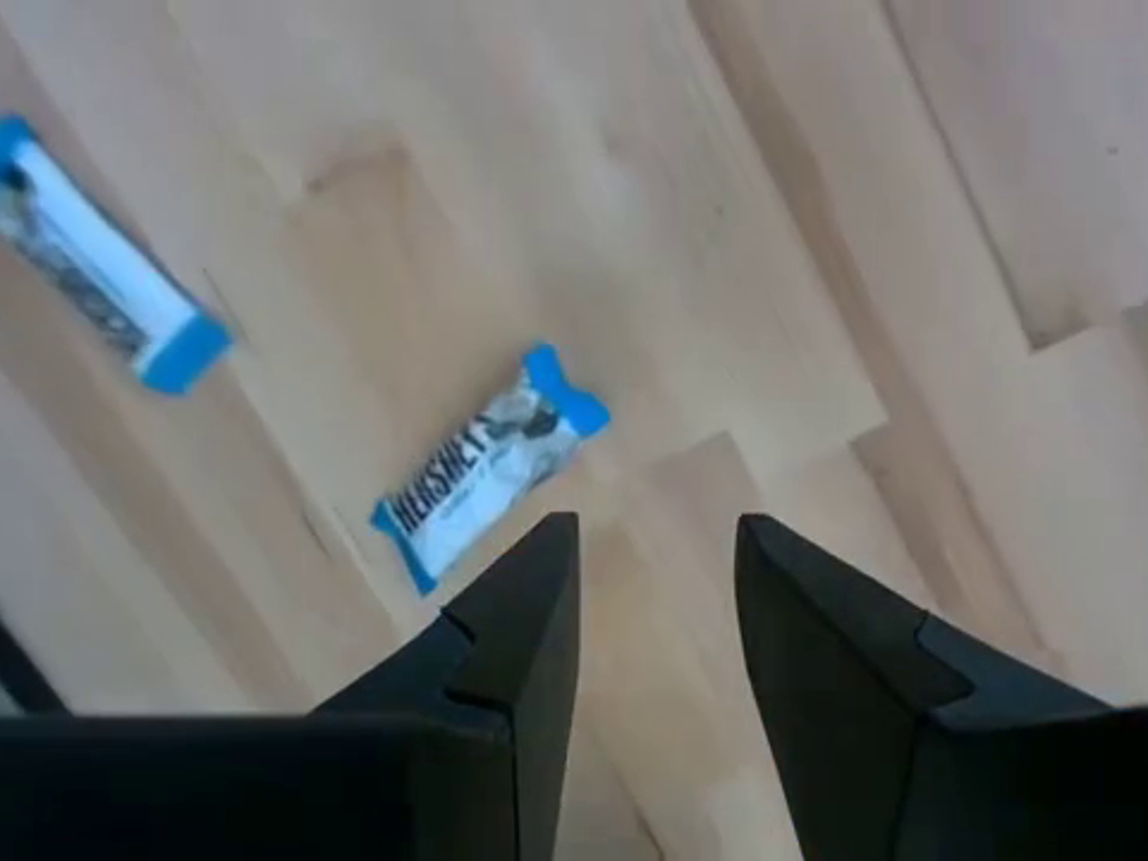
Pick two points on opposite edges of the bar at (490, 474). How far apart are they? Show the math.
True span ~ 2.9 cm
Edges: (452, 434), (517, 502)
Span in the image = sqrt((517 - 452)**2 + (502 - 434)**2) = 94 px
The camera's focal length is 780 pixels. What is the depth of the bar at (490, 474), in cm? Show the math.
Depth = focal length * true span / span in the image = 780 * 2.9 / 94 = 24.1 cm
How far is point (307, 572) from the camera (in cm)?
27.4
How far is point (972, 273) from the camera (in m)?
0.221
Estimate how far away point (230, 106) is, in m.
0.233
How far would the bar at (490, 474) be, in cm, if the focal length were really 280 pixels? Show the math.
Depth = focal length * true span / span in the image = 280 * 2.9 / 94 = 8.6 cm
